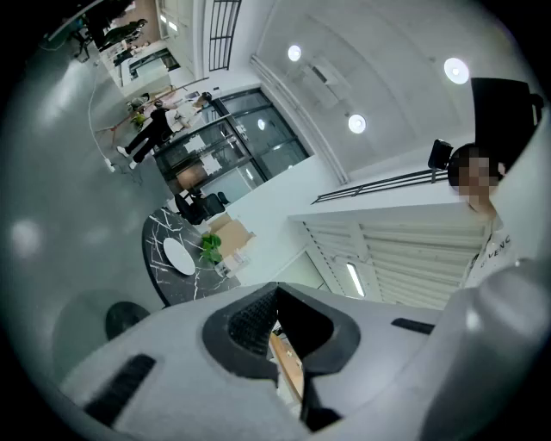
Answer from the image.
Give me the range from the camera to the surface at x=355, y=121.
Answer: ~276 centimeters.
Is the camera more than 100 centimeters away from the surface at x=390, y=257? (Y/N)
Answer: Y.
The surface at x=262, y=183 is further than the surface at x=196, y=257 by how much?
Answer: ~330 centimeters.
How far does the surface at x=230, y=150 lie from the point of view of this shot?
Answer: ~355 centimeters.
Measure how far the surface at x=196, y=257 and the surface at x=230, y=150 are from each other.
Answer: ~389 centimeters.
what is distance between the surface at x=262, y=183 and the surface at x=390, y=257
Answer: ~365 centimeters.
depth of the surface at x=276, y=170
Answer: ~397 centimeters.
Taking depth into account, what's the distance between the surface at x=355, y=121 and the surface at x=276, y=170?
Answer: ~274 centimeters.
